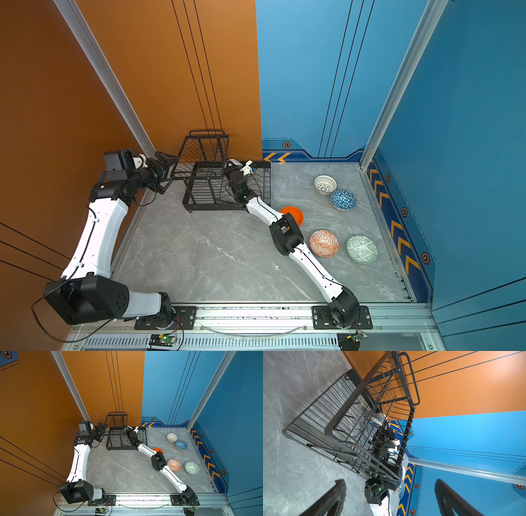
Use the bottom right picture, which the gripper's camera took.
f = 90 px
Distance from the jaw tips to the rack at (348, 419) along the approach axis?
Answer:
The axial distance from the jaws to the rack at (348, 419) is 31.8 cm.
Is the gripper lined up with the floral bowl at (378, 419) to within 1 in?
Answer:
No.
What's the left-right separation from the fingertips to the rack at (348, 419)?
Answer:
The lateral move that lines the hand up with the rack at (348, 419) is 17.9 cm to the left.
